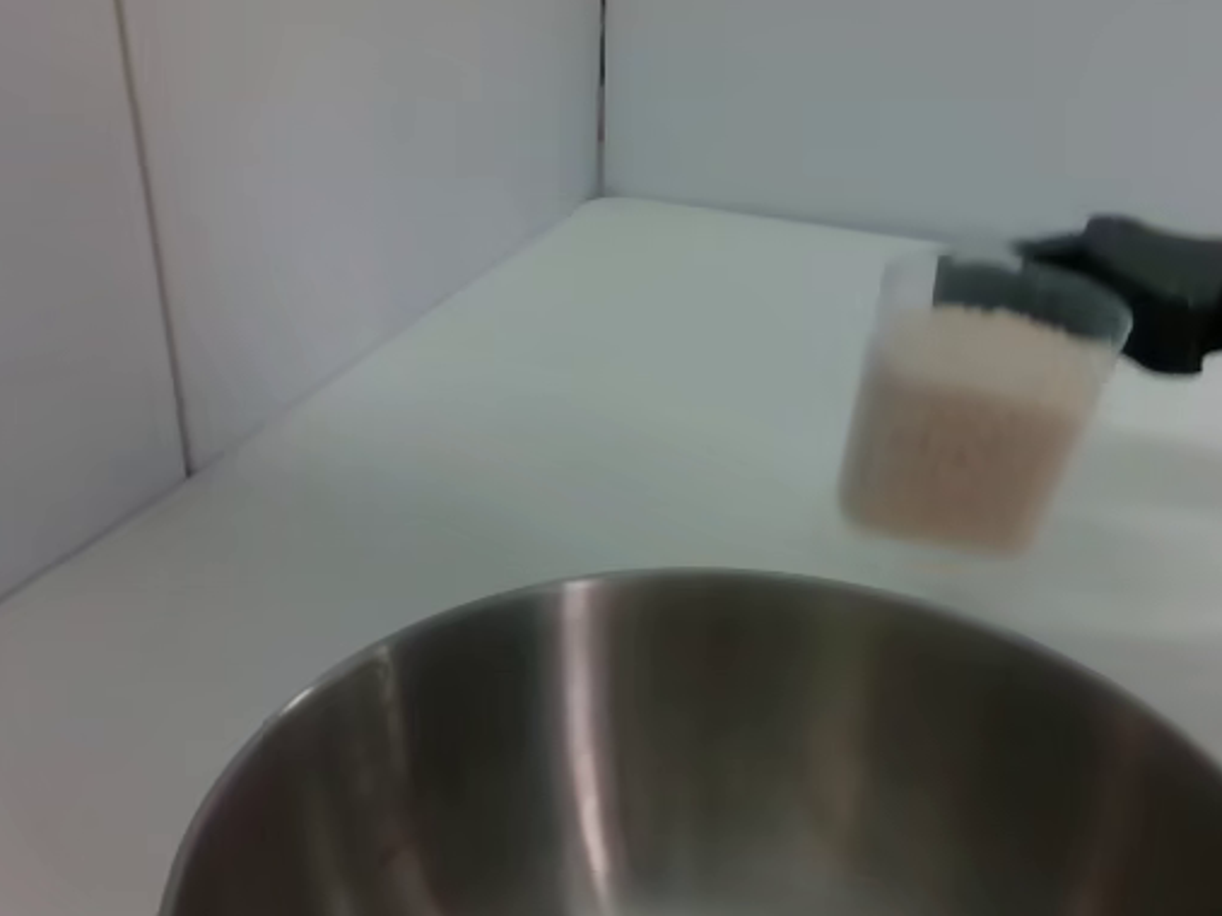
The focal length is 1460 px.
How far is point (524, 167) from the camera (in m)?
0.797
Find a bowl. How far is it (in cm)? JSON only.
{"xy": [632, 837], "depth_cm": 38.3}
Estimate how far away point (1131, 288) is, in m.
0.464
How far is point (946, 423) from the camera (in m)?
0.449
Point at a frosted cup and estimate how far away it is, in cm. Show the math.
Pixel: (991, 355)
Edges: (863, 375), (1084, 425)
Span in pixels = sqrt((1084 - 863)**2 + (425 - 375)**2) = 227 px
Actual span ~ 6.7 cm
Distance = focal length * actual span / span in pixels = 1460 * 6.7 / 227 = 43.1 cm
